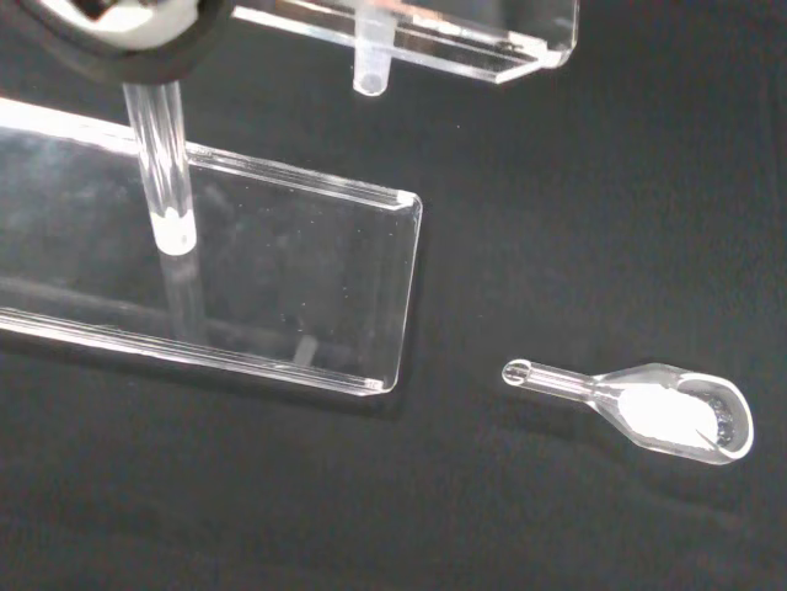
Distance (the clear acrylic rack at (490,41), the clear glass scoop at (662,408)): 214 mm
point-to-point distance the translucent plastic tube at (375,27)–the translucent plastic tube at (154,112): 110 mm
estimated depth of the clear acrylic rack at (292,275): 317 mm
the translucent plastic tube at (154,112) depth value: 231 mm
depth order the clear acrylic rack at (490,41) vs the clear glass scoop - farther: the clear glass scoop
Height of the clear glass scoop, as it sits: 20 mm
